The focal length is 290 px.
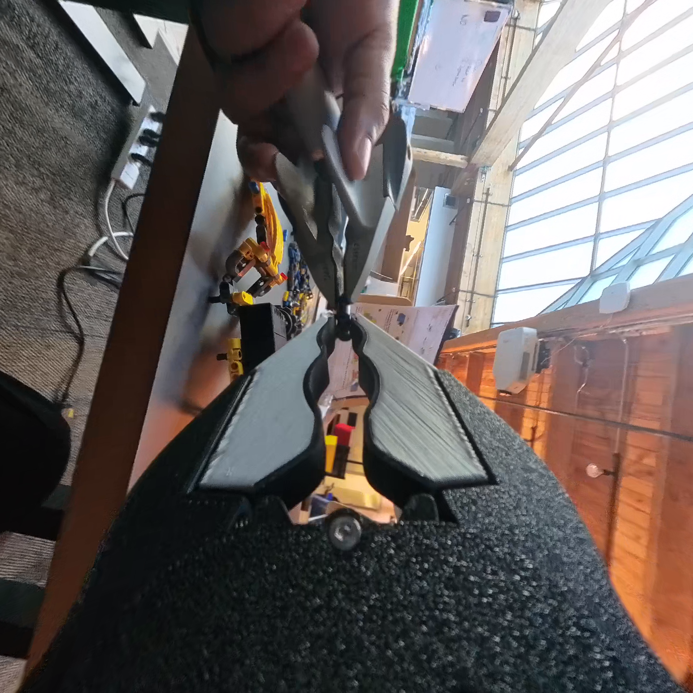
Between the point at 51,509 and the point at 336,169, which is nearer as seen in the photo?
the point at 336,169

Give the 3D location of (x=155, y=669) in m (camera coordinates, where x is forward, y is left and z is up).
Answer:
(0.038, 0.025, -0.042)

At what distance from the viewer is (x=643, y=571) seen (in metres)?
2.381

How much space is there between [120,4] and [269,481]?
42.39 inches

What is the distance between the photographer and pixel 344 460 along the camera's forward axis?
389.5cm

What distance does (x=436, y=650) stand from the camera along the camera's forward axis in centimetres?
3.9

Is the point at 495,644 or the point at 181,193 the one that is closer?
the point at 495,644

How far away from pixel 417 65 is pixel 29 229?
3382 millimetres

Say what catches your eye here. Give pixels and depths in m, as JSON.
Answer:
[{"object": "black block", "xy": [262, 330], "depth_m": 0.216}, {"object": "printed sheet", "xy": [408, 326], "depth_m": 0.836}, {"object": "black connector", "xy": [343, 331], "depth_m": 0.142}]

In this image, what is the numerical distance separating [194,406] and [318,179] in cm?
18.2

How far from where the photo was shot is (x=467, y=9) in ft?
7.331

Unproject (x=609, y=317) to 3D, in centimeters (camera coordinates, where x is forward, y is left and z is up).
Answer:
(252.4, -228.0, 25.5)

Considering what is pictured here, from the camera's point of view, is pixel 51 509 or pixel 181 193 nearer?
pixel 181 193

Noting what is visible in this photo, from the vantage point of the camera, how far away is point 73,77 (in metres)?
0.730

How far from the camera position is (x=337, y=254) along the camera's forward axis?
0.550 ft

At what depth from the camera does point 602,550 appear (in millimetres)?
2744

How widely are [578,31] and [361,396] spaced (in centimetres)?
697.1

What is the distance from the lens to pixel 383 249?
2.841ft
